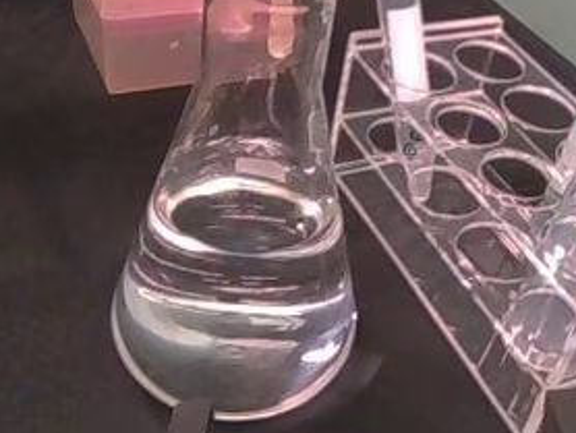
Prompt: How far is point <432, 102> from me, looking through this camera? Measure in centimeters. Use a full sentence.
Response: The depth of point <432, 102> is 31.6 centimeters.

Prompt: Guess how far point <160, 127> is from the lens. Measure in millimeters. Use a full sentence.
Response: Point <160, 127> is at a depth of 383 millimeters.

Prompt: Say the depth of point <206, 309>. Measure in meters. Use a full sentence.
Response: Measured from the camera, point <206, 309> is 0.251 meters away.

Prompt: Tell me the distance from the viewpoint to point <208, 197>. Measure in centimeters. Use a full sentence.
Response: The camera sees point <208, 197> at a depth of 23.8 centimeters.

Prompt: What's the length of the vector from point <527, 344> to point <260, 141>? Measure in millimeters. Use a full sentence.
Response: The distance from point <527, 344> to point <260, 141> is 117 millimeters.

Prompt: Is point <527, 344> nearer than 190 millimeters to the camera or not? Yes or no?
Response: no

